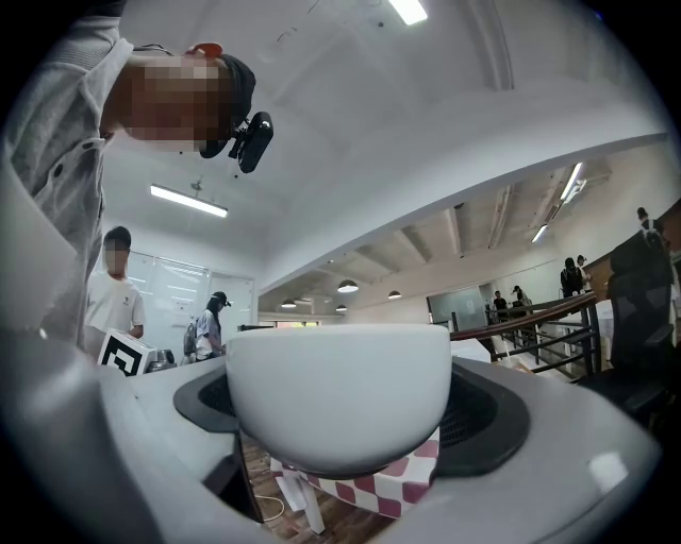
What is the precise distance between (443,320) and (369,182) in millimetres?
4793

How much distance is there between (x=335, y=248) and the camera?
2.026 meters

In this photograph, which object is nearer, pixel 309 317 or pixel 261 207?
pixel 261 207

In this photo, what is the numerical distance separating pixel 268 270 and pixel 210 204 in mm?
1721

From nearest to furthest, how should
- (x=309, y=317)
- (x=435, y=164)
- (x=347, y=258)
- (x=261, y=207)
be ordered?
(x=435, y=164)
(x=261, y=207)
(x=347, y=258)
(x=309, y=317)

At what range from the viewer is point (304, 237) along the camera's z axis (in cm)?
255.3

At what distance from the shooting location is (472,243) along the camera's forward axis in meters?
4.077

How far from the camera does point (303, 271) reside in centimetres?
257.9

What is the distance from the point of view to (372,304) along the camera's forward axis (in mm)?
5988

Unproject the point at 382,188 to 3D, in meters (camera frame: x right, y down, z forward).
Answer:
(0.486, -1.020, 1.729)

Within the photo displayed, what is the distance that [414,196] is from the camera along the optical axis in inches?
57.28

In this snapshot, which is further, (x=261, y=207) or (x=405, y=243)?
(x=405, y=243)

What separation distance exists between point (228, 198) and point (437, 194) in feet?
11.103

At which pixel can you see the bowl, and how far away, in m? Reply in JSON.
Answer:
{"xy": [341, 392], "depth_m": 0.047}

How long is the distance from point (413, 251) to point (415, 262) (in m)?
0.926

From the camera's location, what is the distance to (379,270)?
221.17 inches

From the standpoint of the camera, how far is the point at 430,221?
11.739ft

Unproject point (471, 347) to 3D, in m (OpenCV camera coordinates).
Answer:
(0.432, 0.241, 0.418)
